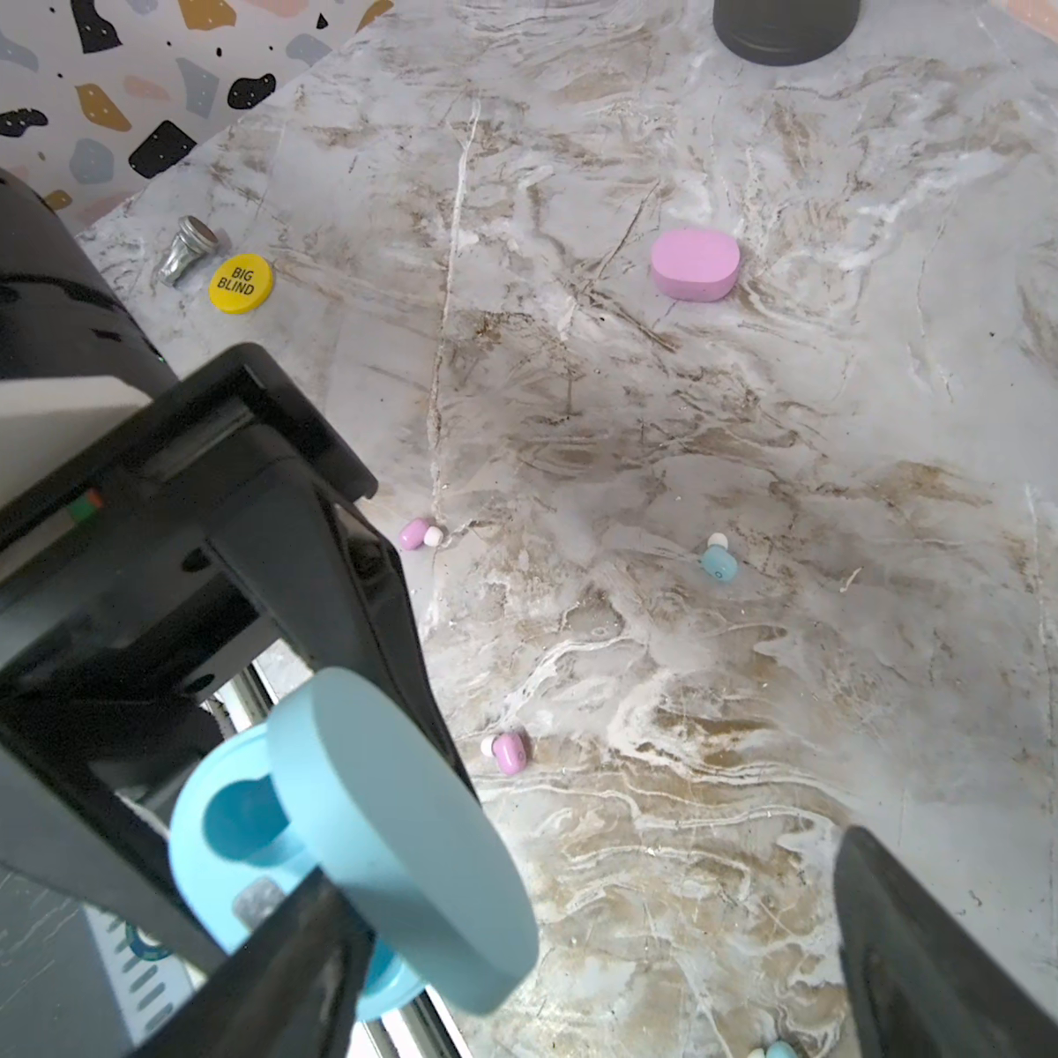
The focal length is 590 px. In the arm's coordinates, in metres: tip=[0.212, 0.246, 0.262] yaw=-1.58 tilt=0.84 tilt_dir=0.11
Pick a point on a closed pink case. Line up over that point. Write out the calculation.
Closed pink case: pixel (694, 263)
Going straight down, the gripper lands at: (670, 798)
Error right in the picture ≈ 0.026 m
Error up in the picture ≈ 0.308 m
Picture right, in the arm's axes = (cos(yaw), sin(yaw)) = (cos(-1.58), sin(-1.58)) = (-0.009, -1.000)
Picture up, in the arm's axes = (-sin(yaw), cos(yaw)) = (1.000, -0.009)
Move = error right × picture right + error up × picture up = 0.026 × (-0.009, -1.000) + 0.308 × (1.000, -0.009) = (0.308, -0.029) m
Target = tip + move = (0.212, 0.246) + (0.308, -0.029) = (0.520, 0.217) m
Length of the move = √(0.308² + (-0.029)²) = 0.309 m
Lined up before the move (within 0.02 m)? 0.309 ≥ 0.02, so no
